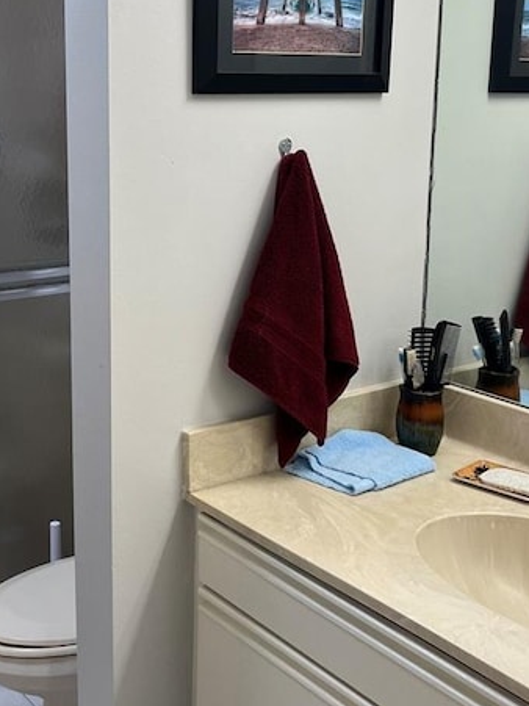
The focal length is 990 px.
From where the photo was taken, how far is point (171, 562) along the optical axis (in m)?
1.74

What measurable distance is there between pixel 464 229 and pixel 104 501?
86 cm

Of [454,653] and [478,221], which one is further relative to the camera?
[478,221]

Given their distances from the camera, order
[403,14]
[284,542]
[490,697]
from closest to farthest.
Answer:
[490,697] → [284,542] → [403,14]

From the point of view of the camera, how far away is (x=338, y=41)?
1.71 meters

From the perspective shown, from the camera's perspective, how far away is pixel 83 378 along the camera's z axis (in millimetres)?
1649

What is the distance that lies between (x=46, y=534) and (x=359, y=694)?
4.88 ft

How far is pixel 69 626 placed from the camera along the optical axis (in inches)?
83.8

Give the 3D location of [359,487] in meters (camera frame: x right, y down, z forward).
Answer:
(0.16, 0.22, 1.69)

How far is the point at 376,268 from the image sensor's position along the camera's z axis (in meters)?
1.91

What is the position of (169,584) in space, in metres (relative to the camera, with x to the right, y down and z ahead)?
(-0.17, 0.40, 1.75)

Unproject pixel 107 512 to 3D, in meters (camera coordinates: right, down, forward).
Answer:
(-0.26, 0.27, 1.65)

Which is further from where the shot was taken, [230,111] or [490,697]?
[230,111]

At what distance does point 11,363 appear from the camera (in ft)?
8.30

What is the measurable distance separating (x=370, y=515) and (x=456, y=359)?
0.48 metres

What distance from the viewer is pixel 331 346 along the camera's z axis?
175 cm

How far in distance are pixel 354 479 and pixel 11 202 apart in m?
1.21

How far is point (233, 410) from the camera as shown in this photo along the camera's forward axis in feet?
5.74

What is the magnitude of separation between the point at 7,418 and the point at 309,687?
4.35ft

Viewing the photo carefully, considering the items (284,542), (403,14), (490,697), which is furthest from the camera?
(403,14)

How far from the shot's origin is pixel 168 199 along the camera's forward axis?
1568 millimetres

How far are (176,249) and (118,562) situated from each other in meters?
0.54

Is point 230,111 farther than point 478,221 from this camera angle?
No
